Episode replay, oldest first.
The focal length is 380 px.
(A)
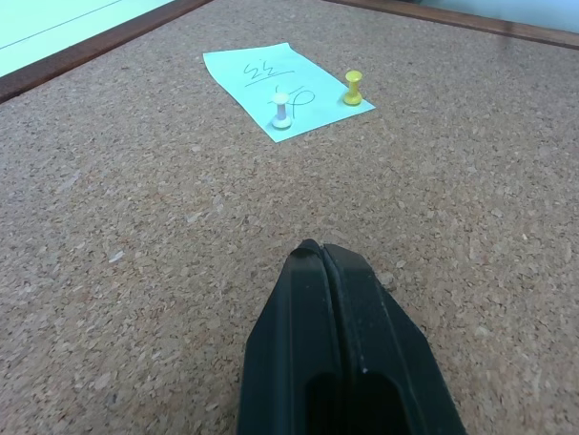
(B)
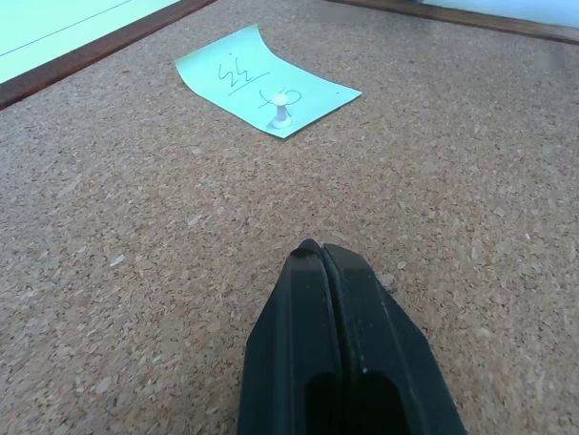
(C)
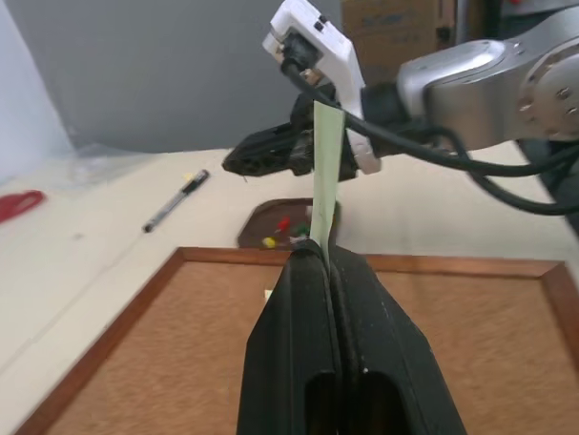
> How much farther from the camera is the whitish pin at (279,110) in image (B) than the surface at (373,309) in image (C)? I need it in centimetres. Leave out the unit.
9.1
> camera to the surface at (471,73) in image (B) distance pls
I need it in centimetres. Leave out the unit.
17.9
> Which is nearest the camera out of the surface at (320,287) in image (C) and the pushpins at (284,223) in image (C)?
surface at (320,287) in image (C)
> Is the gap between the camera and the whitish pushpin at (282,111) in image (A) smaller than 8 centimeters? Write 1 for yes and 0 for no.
0
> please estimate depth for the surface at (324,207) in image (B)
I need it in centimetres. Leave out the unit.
12.1
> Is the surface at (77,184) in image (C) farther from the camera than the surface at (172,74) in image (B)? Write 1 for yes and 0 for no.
1
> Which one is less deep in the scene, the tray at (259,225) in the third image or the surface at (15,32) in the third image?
tray at (259,225) in the third image
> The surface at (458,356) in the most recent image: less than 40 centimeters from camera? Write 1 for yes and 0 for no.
1
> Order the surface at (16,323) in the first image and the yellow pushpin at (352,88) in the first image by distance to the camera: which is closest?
surface at (16,323) in the first image
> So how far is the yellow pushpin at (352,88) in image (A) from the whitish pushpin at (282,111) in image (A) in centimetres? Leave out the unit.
3.2
